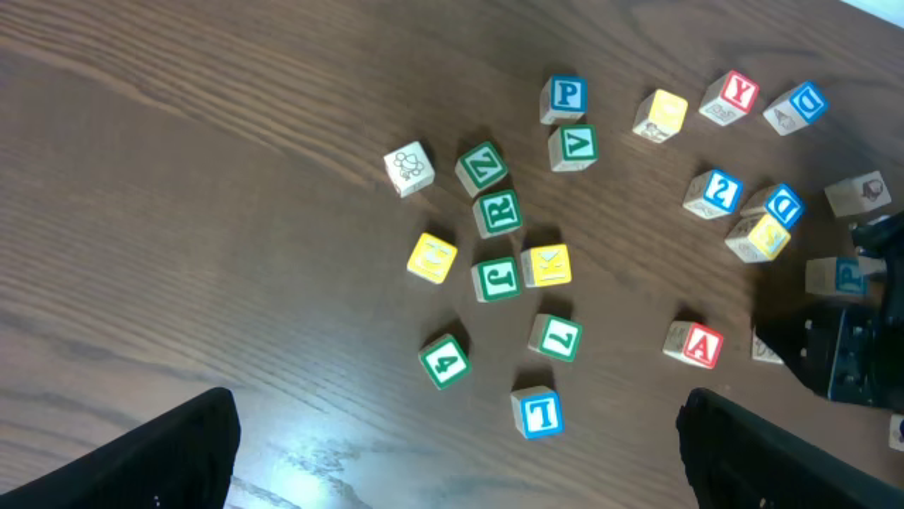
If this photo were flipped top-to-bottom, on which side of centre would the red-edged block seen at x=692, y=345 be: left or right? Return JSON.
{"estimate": "right"}
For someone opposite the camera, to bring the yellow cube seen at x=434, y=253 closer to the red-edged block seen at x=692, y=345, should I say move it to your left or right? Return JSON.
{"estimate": "left"}
